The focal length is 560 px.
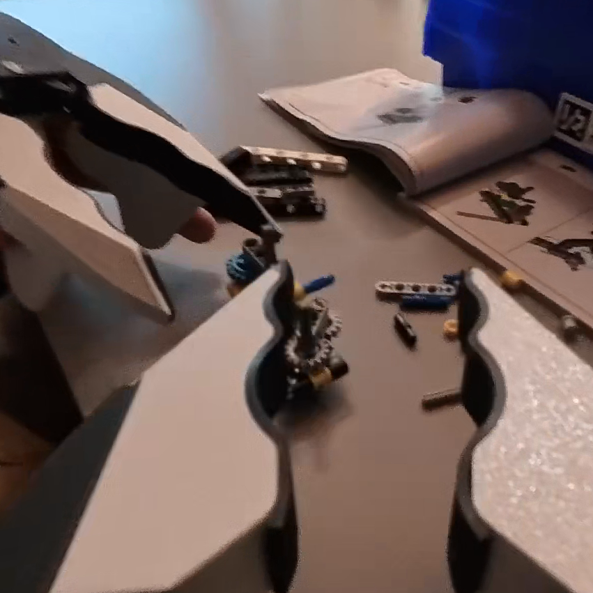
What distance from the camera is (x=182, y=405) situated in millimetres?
91

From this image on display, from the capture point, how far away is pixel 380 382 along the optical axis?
0.230 metres

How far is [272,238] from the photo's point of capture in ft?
0.832

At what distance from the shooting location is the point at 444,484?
193 mm

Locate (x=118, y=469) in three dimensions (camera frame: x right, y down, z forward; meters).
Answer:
(-0.024, 0.024, 0.081)

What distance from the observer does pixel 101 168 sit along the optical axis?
0.273 meters

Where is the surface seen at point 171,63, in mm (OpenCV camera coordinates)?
(-100, -196, 507)

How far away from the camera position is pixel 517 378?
9.0 centimetres

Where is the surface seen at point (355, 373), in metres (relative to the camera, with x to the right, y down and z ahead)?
(0.027, 0.033, 0.235)

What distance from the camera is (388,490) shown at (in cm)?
19.3

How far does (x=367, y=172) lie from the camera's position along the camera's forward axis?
361mm

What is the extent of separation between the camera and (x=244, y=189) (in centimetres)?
25.3
